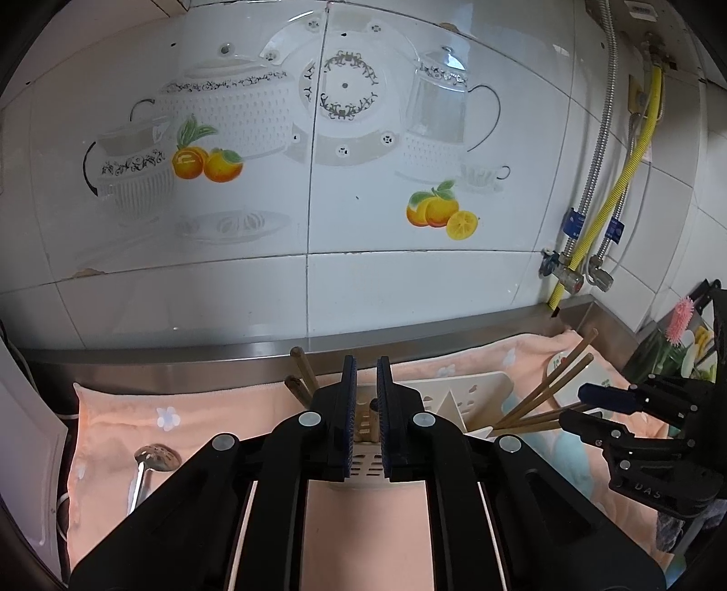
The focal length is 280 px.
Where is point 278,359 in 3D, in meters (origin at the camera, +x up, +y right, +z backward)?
(-0.074, -0.099, -0.301)

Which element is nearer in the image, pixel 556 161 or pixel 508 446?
pixel 508 446

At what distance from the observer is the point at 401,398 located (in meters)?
0.093

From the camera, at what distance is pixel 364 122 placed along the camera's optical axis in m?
0.214

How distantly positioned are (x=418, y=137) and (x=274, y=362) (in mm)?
283

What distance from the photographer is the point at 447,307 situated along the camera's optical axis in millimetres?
377

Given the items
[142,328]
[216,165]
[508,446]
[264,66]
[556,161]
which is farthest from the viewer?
[556,161]

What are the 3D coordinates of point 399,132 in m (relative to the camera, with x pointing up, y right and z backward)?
(0.149, 0.030, -0.227)

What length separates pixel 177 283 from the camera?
0.790 ft

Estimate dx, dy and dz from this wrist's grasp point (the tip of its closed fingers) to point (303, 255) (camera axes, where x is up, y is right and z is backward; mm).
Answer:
(73, -62, -140)

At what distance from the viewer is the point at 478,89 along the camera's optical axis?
21.5 centimetres

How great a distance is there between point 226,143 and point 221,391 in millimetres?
275

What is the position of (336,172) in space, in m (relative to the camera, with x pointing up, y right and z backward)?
(0.109, -0.027, -0.234)

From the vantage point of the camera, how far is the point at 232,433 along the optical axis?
0.965 feet

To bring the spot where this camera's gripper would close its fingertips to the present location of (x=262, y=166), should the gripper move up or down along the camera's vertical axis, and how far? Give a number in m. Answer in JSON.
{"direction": "up", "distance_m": 0.143}

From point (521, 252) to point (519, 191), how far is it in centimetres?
10.0

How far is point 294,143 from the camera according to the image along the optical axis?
8.16 inches

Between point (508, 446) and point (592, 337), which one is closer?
point (508, 446)

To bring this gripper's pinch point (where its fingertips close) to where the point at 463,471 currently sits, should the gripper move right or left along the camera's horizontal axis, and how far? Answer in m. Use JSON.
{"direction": "right", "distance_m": 0.024}

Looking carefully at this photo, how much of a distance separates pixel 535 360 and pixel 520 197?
32.5 centimetres

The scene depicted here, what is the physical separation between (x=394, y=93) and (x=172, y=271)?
0.271 meters

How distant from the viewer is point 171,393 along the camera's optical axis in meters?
0.279

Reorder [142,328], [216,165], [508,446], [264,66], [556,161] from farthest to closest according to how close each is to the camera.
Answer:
[556,161], [142,328], [216,165], [264,66], [508,446]

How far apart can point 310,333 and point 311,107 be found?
246 mm

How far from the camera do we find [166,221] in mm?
204

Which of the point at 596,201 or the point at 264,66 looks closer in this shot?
the point at 264,66

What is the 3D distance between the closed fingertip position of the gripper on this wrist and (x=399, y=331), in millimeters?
234
